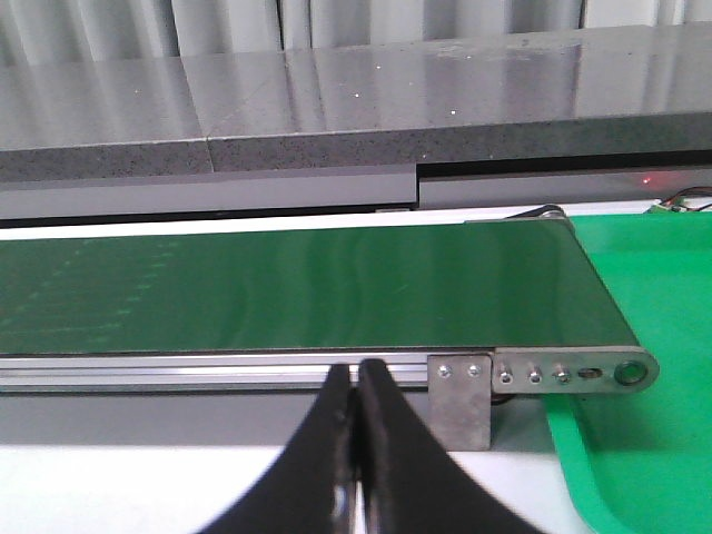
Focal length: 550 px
Question: What are the coordinates, in inches, of the metal bracket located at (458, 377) in a camera-centered frame with axes x right, y down, z forward?
Answer: (2.2, 2.6, 11.5)

